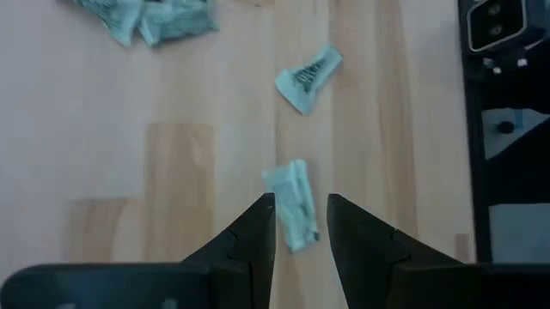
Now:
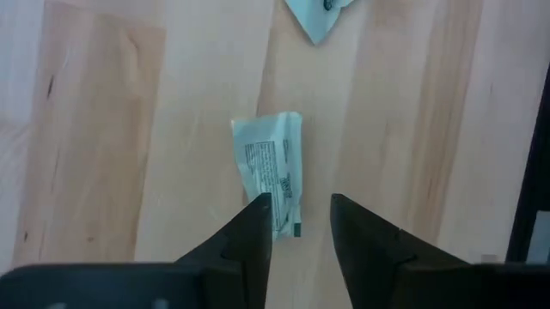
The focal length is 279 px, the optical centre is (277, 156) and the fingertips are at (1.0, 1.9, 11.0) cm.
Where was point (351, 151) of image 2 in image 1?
[341, 177]
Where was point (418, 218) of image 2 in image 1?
[400, 220]
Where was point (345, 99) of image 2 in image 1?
[330, 144]
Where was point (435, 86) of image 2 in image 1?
[388, 124]
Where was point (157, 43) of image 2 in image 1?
[210, 135]
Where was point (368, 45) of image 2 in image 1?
[337, 106]
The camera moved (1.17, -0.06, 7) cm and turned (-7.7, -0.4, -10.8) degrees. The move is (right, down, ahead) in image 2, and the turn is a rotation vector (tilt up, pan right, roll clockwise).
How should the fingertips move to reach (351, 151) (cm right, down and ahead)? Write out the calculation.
In image 1: (341, 177)
Lens distortion: small, but there's too little parallax to triangulate reliably
Depth by eye ≈ 14.6 cm
Right of the camera = (x - centre x) × depth / focal length = (351 - 277) × 14.6 / 279 = 3.9 cm
Down from the camera = (y - centre y) × depth / focal length = (151 - 156) × 14.6 / 279 = -0.3 cm
From the fingertips = (right, down, depth) - fingertips = (3.9, -0.3, 14.6) - (1.0, 1.9, 11.0) = (2.9, -2.2, 3.6) cm
Would closing now pinch that exact spot? no
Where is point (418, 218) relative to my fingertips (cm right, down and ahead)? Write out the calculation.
In image 1: (400, 220)
Lens distortion: small
Without the rotation = (400, 220) rotated by (7.7, 0.4, 10.8) degrees = (389, 203)
Shift in x = 389 - 418 = -29 px
Pixels from centre = 389 - 277 = 112 px
Depth = (focal length × move right - pixels from centre × move ahead) / shift = (279 × 1.17 - 112 × 7) / (-29) = (326.43 - 784) / (-29) = -457.57 / (-29) = 15.8 cm
Right of the camera = (x - centre x) × depth / focal length = (418 - 277) × 15.8 / 279 = 8.0 cm
Down from the camera = (y - centre y) × depth / focal length = (218 - 156) × 15.8 / 279 = 3.5 cm
From the fingertips = (right, down, depth) - fingertips = (8.0, 3.5, 15.8) - (1.0, 1.9, 11.0) = (7.0, 1.6, 4.8) cm
Would closing now pinch that exact spot? no
